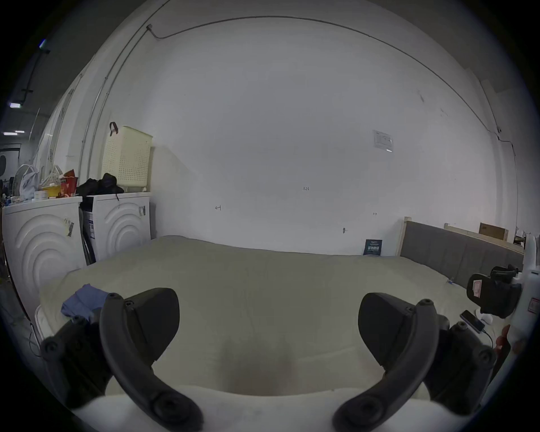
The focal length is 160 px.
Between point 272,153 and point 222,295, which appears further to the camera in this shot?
point 272,153

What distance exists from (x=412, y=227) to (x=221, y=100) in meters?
1.89

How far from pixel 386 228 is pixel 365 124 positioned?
0.91m

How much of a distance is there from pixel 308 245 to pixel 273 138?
2.779ft

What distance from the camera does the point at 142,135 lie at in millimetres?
921

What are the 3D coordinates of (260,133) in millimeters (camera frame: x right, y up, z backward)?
(-75, 622, -1109)

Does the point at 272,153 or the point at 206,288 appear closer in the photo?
the point at 206,288

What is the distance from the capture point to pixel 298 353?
1.011 feet

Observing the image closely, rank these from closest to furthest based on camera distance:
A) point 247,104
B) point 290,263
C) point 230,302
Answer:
point 230,302
point 290,263
point 247,104

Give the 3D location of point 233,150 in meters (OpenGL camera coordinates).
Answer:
(-0.274, 0.493, -1.132)

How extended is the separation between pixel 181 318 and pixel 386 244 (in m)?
1.51

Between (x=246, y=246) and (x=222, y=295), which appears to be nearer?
(x=222, y=295)

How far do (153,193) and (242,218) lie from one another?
870mm

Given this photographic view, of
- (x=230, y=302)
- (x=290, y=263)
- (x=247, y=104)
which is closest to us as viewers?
(x=230, y=302)

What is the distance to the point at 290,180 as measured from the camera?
114.1 centimetres

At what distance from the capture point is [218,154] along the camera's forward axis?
3.738ft

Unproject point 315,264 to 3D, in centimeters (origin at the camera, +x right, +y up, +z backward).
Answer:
(27.4, -29.1, -91.3)

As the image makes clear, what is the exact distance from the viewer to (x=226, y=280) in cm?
65.0

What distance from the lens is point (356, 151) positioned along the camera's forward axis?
43.05 inches

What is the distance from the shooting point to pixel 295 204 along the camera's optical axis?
3.796ft

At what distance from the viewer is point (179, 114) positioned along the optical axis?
1.10m

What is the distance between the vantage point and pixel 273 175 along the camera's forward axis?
1.14 m

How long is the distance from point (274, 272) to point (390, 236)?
111.0cm
